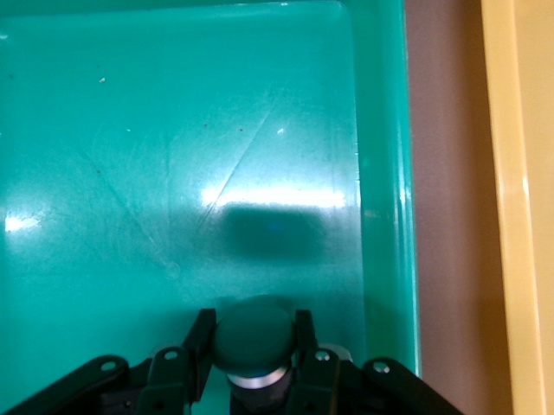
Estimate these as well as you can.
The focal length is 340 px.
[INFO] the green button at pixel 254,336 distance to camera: 135 millimeters.
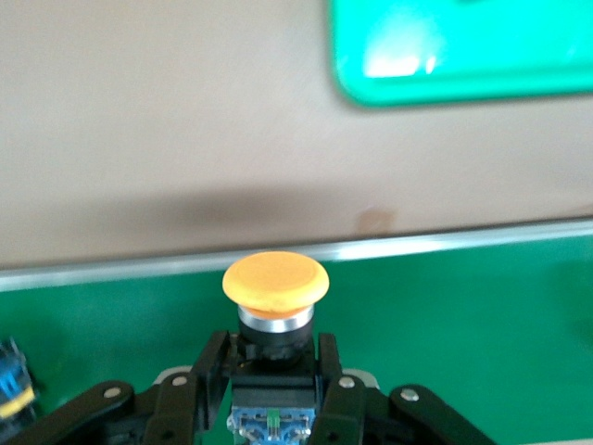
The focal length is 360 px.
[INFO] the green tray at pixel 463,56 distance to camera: 255 millimeters.
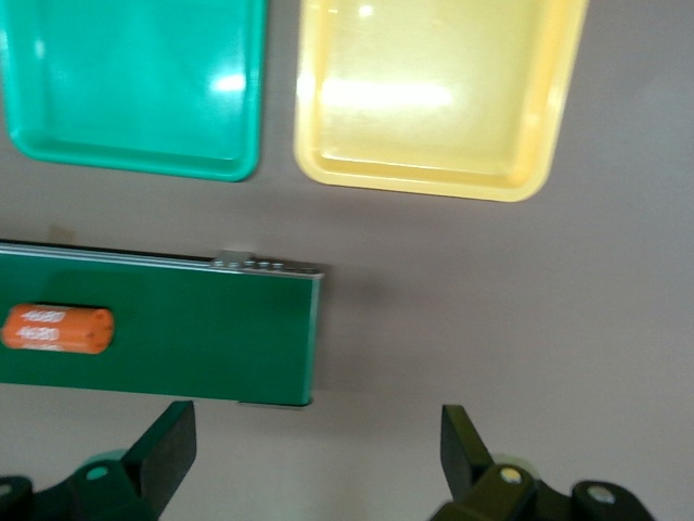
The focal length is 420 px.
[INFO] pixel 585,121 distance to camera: 448 millimeters.
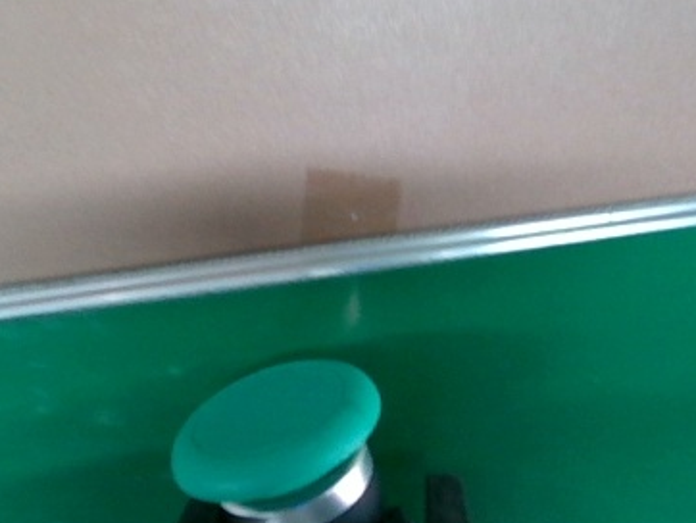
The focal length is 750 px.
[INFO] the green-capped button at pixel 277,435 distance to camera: 135 millimeters.
